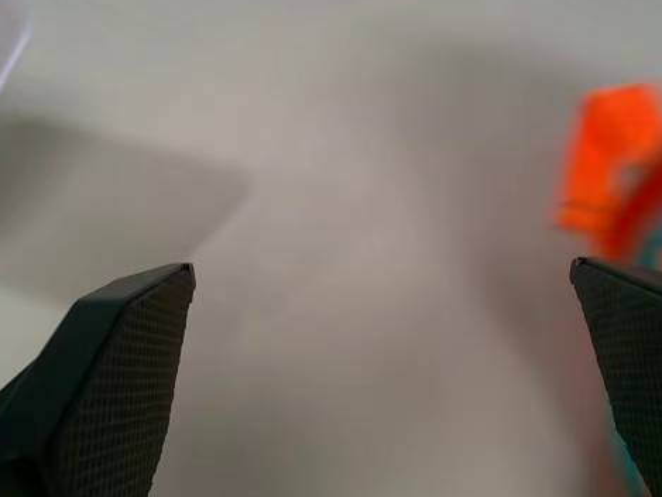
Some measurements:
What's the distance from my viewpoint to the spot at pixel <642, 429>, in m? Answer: 0.081 meters.
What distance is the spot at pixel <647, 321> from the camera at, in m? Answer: 0.078 meters.
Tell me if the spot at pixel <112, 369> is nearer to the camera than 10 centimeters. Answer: Yes.
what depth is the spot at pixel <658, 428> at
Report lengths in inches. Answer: 3.0 inches.
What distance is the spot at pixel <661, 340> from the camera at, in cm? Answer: 7.5 centimeters.
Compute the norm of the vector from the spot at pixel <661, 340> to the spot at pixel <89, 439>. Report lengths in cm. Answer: 7.4 centimeters.
